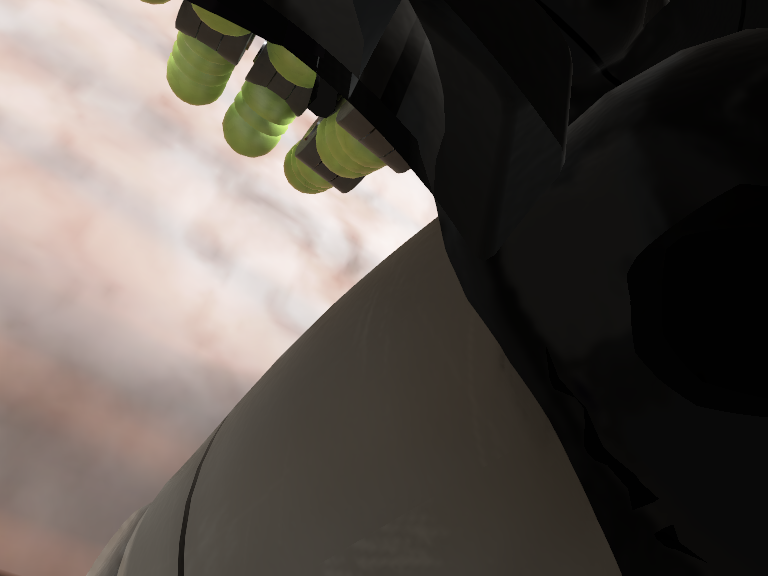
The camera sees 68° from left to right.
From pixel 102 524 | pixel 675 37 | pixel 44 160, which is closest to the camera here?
pixel 675 37

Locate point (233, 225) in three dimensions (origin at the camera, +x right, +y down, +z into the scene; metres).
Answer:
(-0.053, -0.022, 0.204)

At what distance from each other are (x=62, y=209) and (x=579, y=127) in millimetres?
181

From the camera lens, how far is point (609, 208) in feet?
0.064

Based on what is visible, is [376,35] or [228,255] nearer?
[376,35]

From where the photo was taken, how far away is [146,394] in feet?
0.544

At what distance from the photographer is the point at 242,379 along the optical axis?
7.25 inches

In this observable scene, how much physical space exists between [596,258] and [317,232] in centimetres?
20.8

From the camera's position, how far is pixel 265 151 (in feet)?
0.464

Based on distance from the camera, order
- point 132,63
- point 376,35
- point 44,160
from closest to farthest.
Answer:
point 376,35 < point 44,160 < point 132,63

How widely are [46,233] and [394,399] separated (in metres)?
0.175

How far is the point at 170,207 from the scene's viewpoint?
192mm

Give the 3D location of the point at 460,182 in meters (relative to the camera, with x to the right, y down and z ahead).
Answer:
(0.003, -0.004, 0.021)

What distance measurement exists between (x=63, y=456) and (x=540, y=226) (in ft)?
0.531

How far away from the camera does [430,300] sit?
0.024 m

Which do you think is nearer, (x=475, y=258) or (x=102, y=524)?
(x=475, y=258)

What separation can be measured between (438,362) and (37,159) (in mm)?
189

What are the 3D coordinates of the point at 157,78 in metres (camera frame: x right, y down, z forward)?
(-0.082, -0.076, 0.208)

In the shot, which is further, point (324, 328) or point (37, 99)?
point (37, 99)

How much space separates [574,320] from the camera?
0.77 inches

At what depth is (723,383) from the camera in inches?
1.38

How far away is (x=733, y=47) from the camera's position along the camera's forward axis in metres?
0.020
